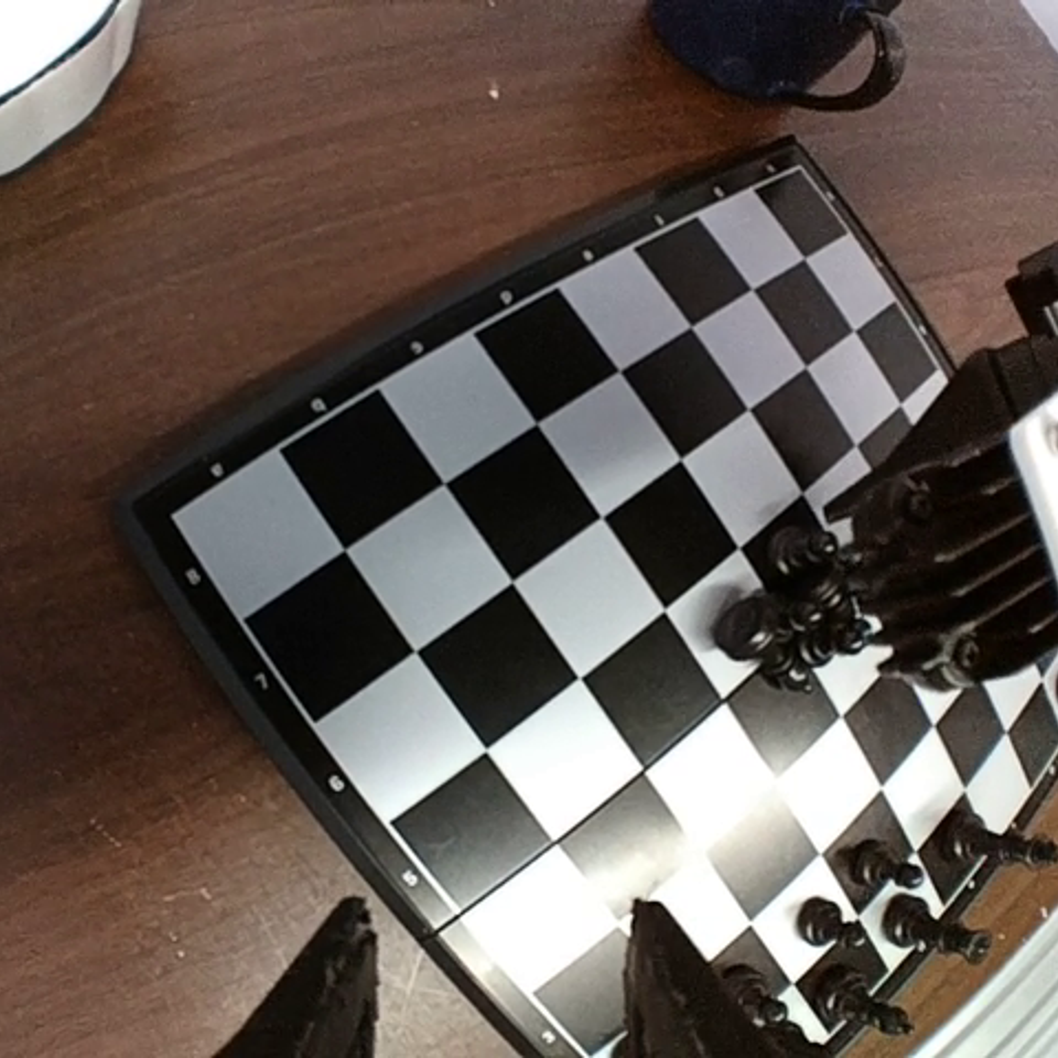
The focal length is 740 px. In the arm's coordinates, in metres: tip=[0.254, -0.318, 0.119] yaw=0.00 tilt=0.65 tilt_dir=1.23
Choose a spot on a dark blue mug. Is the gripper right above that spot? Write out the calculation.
Dark blue mug: at (763, 49)
Going straight down, the gripper lands at: (415, 821)
Error right in the picture ≈ 0.121 m
Error up in the picture ≈ 0.269 m
Picture right, in the arm's axes = (cos(yaw), sin(yaw)) = (cos(0.00), sin(0.00)) = (1.000, 0.000)
Picture up, in the arm's axes = (-sin(yaw), cos(yaw)) = (0.000, 1.000)
Move = error right · picture right + error up · picture up = 0.121 · (1.000, 0.000) + 0.269 · (0.000, 1.000) = (0.121, 0.269) m
Goal = tip + move = (0.254, -0.318) + (0.121, 0.269) = (0.375, -0.049) m
Distance to move = √(0.121² + 0.269²) = 0.295 m
Lined up (within 0.02 m)? 0.295 ≥ 0.02, so no
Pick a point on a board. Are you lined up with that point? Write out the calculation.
Board: at (455, 560)
Going straight down, the gripper lands at: (415, 821)
Error right in the picture ≈ 0.009 m
Error up in the picture ≈ 0.068 m
Picture right, in the arm's axes = (cos(yaw), sin(yaw)) = (cos(0.00), sin(0.00)) = (1.000, 0.000)
Picture up, in the arm's axes = (-sin(yaw), cos(yaw)) = (0.000, 1.000)
Move = error right · picture right + error up · picture up = 0.009 · (1.000, 0.000) + 0.068 · (0.000, 1.000) = (0.009, 0.068) m
Goal = tip + move = (0.254, -0.318) + (0.009, 0.068) = (0.263, -0.250) m
Distance to move = √(0.009² + 0.068²) = 0.069 m
Lined up (within 0.02 m)? 0.069 ≥ 0.02, so no
